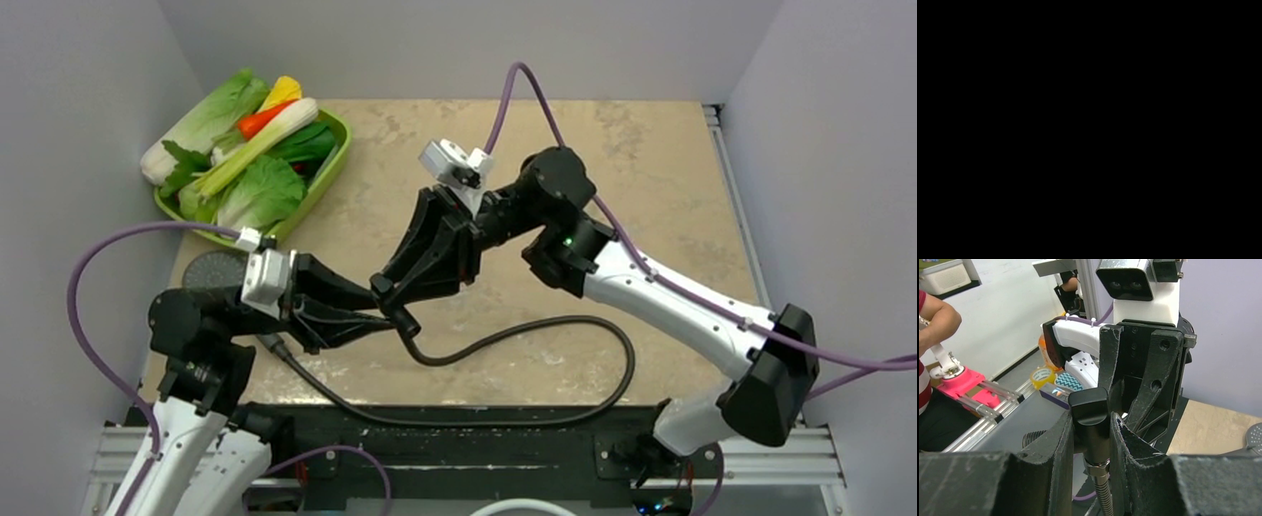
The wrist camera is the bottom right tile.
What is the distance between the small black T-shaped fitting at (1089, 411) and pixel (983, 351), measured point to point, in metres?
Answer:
Somewhere around 2.337 metres.
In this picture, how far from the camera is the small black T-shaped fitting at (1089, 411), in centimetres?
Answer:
The depth is 12.8 centimetres.
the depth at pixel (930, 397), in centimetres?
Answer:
The depth is 91.9 centimetres.
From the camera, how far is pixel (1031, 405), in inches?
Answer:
Roughly 31.1 inches from the viewpoint.
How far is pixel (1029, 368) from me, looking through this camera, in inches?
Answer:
Maybe 95.0 inches.
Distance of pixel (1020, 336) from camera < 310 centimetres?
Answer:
Yes.
